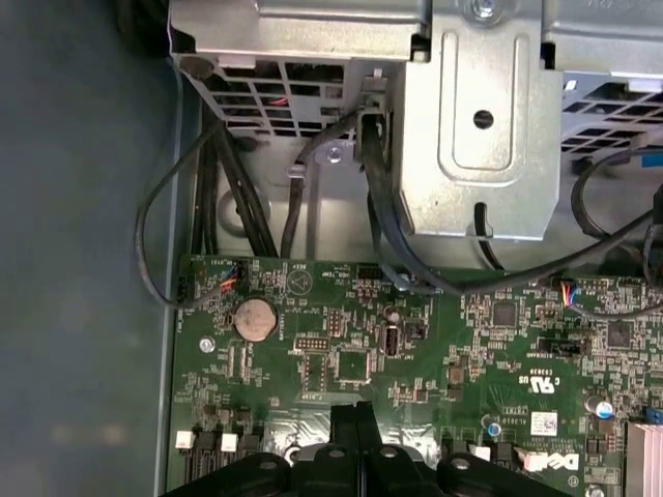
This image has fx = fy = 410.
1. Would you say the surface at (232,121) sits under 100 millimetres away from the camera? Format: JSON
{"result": false}
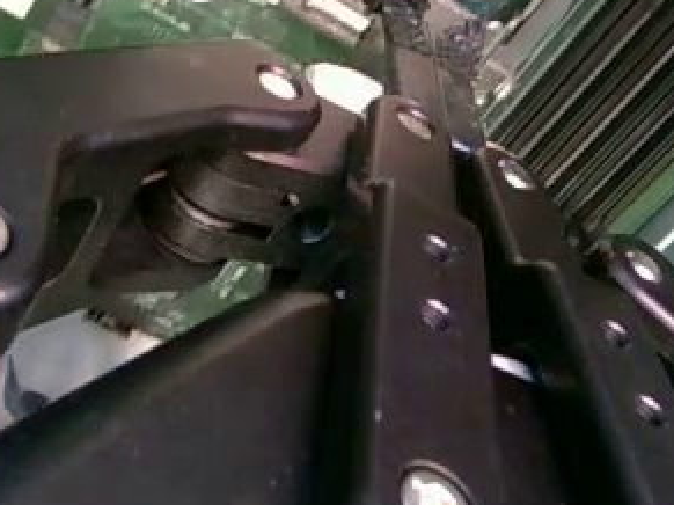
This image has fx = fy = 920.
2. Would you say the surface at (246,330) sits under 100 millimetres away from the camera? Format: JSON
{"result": true}
